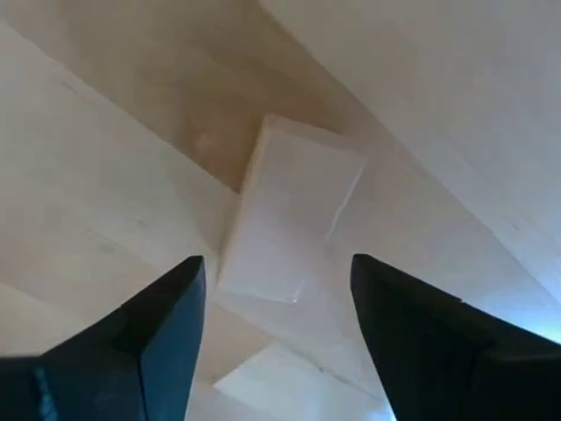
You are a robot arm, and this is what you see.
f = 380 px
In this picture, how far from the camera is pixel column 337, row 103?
Roughly 4.8 in.
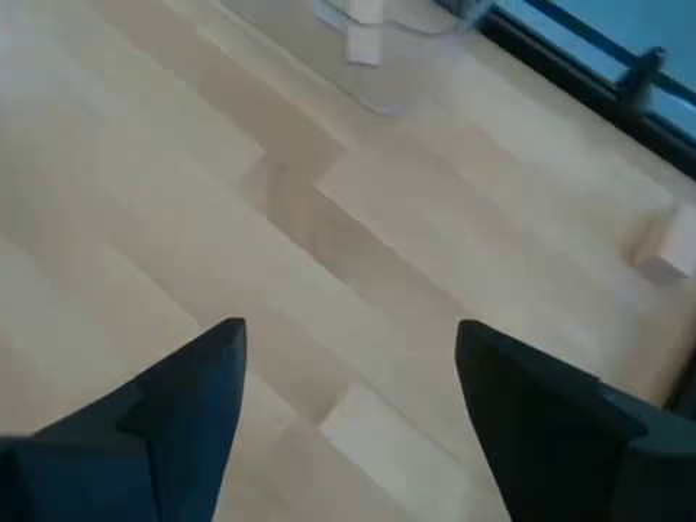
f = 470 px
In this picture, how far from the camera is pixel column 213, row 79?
Roughly 16.2 in.
